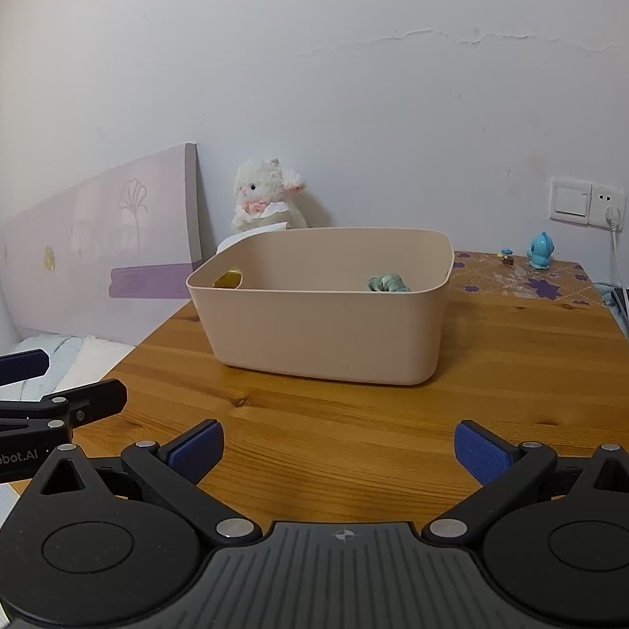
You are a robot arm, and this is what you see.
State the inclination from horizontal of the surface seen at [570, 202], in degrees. 88 degrees
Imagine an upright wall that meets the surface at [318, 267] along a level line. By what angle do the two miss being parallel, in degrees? 3 degrees
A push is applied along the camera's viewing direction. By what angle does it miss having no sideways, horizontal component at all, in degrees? 62 degrees
